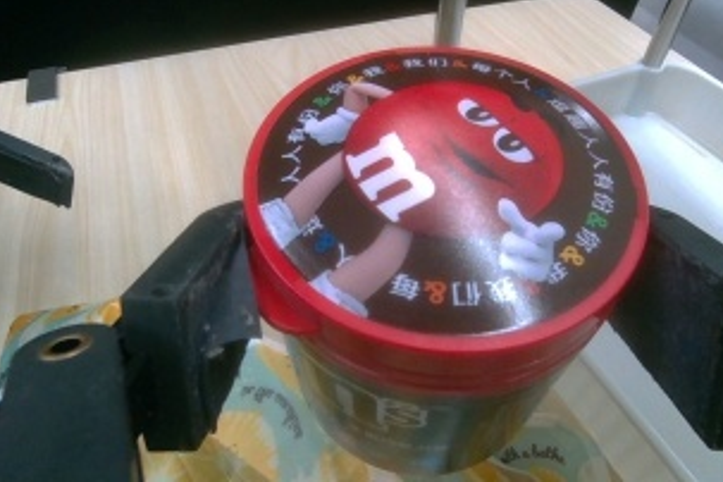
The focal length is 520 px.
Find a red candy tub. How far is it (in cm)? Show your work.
Position in the image: (447, 215)
Opposite edges: (267, 117), (571, 356)
Size in the image = sqrt((571 - 267)**2 + (356 - 117)**2) = 387 px
True size ~ 6.4 cm
Depth = focal length * true size / size in the image = 520 * 6.4 / 387 = 8.6 cm
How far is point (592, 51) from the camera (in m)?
0.489
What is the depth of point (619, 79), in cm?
32.5
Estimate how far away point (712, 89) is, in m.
0.316
